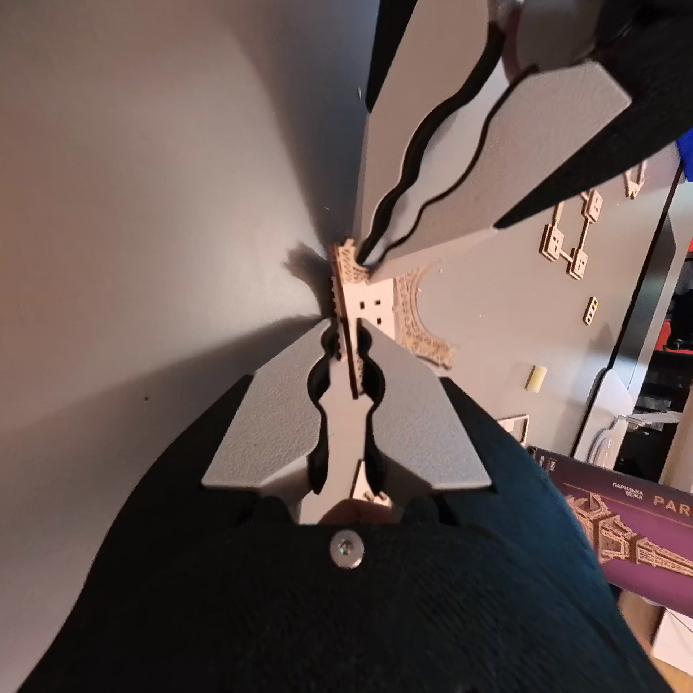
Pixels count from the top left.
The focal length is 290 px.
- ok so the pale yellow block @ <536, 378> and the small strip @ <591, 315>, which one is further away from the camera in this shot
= small strip
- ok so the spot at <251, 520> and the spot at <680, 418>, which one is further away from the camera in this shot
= spot at <680, 418>
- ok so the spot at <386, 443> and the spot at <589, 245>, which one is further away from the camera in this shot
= spot at <589, 245>
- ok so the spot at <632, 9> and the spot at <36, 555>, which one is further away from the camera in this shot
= spot at <36, 555>
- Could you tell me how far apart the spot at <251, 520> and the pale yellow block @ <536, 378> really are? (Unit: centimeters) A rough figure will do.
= 29
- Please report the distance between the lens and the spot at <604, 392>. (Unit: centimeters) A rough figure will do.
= 39
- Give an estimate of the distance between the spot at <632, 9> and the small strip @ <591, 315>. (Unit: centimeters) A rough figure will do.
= 34
